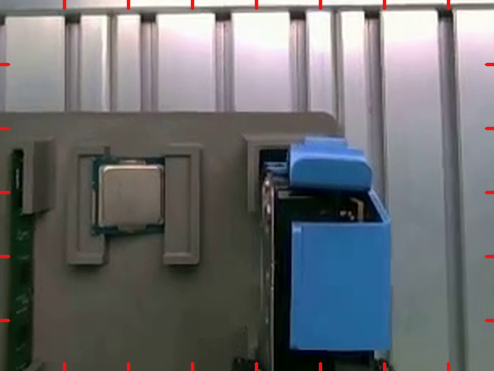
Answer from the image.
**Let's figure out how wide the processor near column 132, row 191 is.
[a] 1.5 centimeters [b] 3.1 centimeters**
[b] 3.1 centimeters

